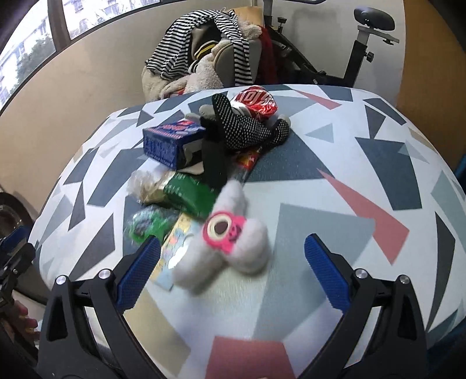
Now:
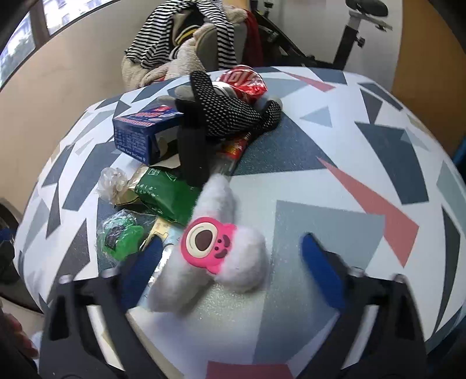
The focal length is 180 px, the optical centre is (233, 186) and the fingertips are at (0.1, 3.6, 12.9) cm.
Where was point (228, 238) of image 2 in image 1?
[240, 227]
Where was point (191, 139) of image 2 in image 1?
[212, 150]
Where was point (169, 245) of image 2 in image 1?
[190, 235]
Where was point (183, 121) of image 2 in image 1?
[206, 135]
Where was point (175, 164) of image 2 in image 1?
[199, 170]
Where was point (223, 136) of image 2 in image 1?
[238, 149]
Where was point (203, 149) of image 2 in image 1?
[222, 159]
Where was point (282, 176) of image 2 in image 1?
[286, 184]
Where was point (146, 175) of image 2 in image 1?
[174, 178]
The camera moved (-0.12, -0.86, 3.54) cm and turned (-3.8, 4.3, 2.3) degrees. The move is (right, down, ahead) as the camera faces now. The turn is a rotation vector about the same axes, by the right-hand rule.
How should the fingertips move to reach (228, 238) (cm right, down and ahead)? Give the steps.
Match in image 1: (240, 227)
Lens distortion: small
Without the rotation = (240, 227) rotated by (3.8, -4.3, -2.3) degrees = (228, 215)
Shift in y = 215 − 238 = -23 px
Pixels from centre = 215 − 186 = 29 px
Depth = (focal length × move down − pixels from centre × move ahead) / shift = (180 × (-0.86) − 29 × 3.54) / (-23) = (-154.8 − 102.66) / (-23) = -257.46 / (-23) = 11.2 cm
Right of the camera = (x − centre x) × depth / focal length = (228 − 233) × 11.2 / 180 = -0.3 cm
Down from the camera = (y − centre y) × depth / focal length = (238 − 186) × 11.2 / 180 = 3.2 cm
From the fingertips = (right, down, depth) − fingertips = (-0.3, 3.2, 11.2) − (0.1, 3.6, 12.9) = (-0.4, -0.4, -1.7) cm
Between the fingers? yes
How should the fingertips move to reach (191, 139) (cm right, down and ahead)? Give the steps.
Match in image 1: (212, 150)
Lens distortion: small
Without the rotation = (212, 150) rotated by (3.8, -4.3, -2.3) degrees = (196, 138)
Shift in x = 196 − 191 = 5 px, too small to triangulate
Estimated depth ≈ 14.4 cm
Right of the camera ≈ -3.5 cm
Down from the camera ≈ -4.0 cm
From the fingertips = (right, down, depth) − fingertips = (-3.5, -4.0, 14.4) − (0.1, 3.6, 12.9) = (-3.6, -7.6, 1.5) cm
Between the fingers? no
